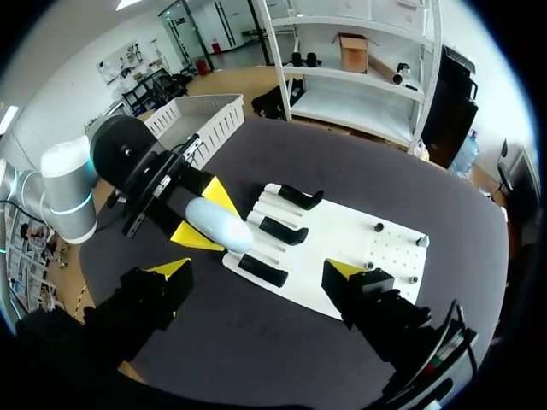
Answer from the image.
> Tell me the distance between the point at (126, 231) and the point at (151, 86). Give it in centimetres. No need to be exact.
331 centimetres.
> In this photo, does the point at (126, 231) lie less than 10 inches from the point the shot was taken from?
Yes.
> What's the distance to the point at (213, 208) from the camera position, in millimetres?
116 millimetres.
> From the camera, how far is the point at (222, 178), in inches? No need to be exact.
14 inches.
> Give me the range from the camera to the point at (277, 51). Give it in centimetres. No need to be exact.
101 centimetres.
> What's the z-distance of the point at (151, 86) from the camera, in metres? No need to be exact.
2.18 metres.
